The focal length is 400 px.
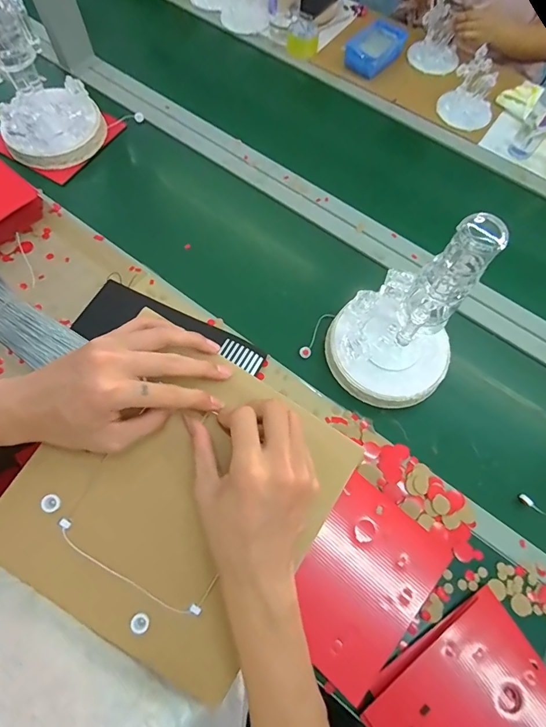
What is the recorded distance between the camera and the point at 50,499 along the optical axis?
0.992 feet

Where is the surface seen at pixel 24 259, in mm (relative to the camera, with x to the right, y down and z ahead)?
(-482, -202, 779)

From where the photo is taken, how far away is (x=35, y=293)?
2.480 ft

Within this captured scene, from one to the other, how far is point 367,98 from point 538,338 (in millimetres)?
722

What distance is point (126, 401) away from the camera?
27.1 cm

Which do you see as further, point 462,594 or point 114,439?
point 462,594

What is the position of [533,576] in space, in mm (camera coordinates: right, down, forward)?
(391, 321, 603)

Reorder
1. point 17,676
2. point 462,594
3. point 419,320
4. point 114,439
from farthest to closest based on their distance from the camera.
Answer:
point 462,594
point 419,320
point 114,439
point 17,676

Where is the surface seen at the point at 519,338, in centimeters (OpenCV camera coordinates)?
(48.6, -4.9, 79.3)

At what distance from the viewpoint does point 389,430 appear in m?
0.681

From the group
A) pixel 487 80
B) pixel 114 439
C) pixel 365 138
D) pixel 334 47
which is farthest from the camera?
pixel 365 138

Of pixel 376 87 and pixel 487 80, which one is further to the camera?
pixel 376 87

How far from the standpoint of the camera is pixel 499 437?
700mm

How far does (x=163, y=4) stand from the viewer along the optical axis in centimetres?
112.1

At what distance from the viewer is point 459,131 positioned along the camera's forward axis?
0.950 meters

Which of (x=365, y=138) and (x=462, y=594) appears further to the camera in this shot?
(x=365, y=138)

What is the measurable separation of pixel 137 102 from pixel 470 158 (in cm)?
81.2

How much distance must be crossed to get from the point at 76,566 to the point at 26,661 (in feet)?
0.274

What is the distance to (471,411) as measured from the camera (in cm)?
71.2

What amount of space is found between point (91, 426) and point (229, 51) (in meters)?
1.288

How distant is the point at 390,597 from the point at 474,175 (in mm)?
959

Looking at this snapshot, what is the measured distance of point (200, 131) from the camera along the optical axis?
94.7 centimetres

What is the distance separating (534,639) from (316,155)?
1271 millimetres
